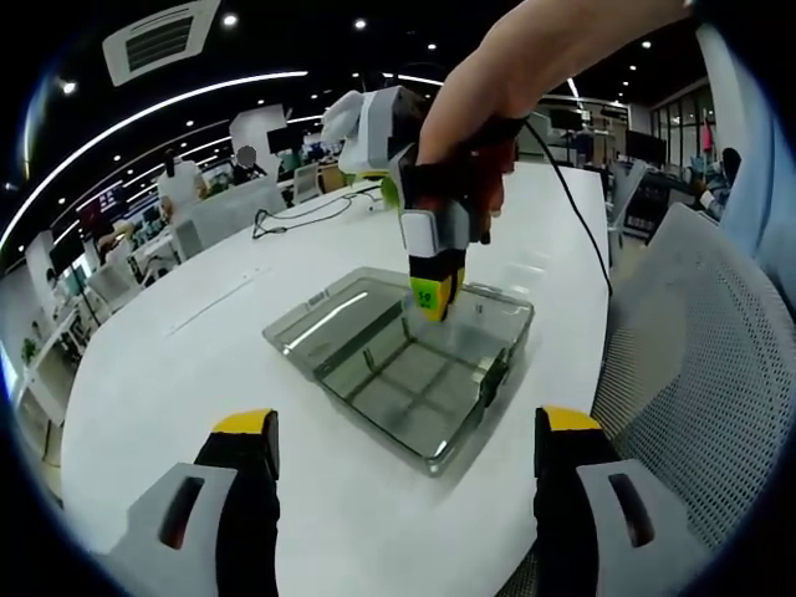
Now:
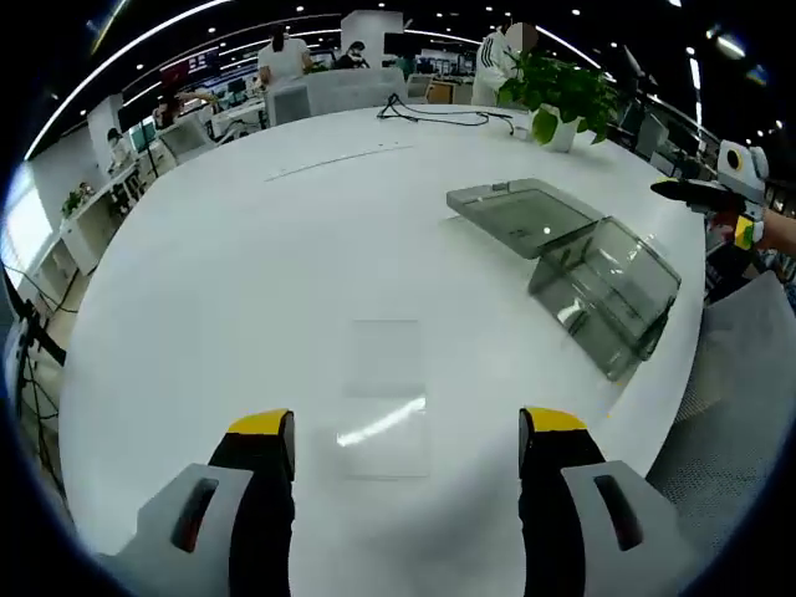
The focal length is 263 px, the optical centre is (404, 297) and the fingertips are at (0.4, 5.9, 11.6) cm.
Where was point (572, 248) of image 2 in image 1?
[376, 343]
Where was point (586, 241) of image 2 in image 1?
[400, 324]
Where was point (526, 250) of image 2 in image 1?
[311, 373]
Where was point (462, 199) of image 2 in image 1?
[275, 333]
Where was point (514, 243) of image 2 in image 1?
[306, 367]
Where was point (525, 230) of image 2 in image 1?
[324, 345]
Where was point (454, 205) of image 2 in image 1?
[271, 341]
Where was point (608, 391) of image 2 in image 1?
[433, 489]
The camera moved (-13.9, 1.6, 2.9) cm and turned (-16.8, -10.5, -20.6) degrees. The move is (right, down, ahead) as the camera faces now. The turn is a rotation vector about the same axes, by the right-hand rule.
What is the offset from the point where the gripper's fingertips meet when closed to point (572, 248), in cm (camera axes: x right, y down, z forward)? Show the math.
Same point in image 1: (376, 343)
Lens distortion: too large to triangulate
Depth by eye: about 21.0 cm
Right of the camera: about 16.0 cm
Down from the camera: about -4.7 cm
Offset = (right, down, depth) - fingertips = (16.0, -4.7, 21.0) - (0.4, 5.9, 11.6) = (15.6, -10.6, 9.4) cm
Between the fingers? no
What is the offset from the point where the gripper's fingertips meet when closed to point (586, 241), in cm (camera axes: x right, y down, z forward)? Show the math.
Same point in image 1: (400, 324)
Lens distortion: too large to triangulate
Depth by eye: about 21.8 cm
Right of the camera: about 18.6 cm
Down from the camera: about -5.7 cm
Offset = (right, down, depth) - fingertips = (18.6, -5.7, 21.8) - (0.4, 5.9, 11.6) = (18.2, -11.6, 10.2) cm
Between the fingers? no
